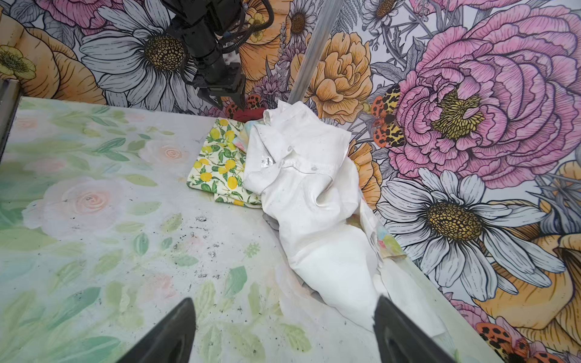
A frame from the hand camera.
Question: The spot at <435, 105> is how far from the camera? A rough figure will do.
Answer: It's 0.48 meters away.

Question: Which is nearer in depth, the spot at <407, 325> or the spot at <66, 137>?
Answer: The spot at <407, 325>, it seems.

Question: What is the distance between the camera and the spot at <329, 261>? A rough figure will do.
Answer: Depth: 0.35 meters.

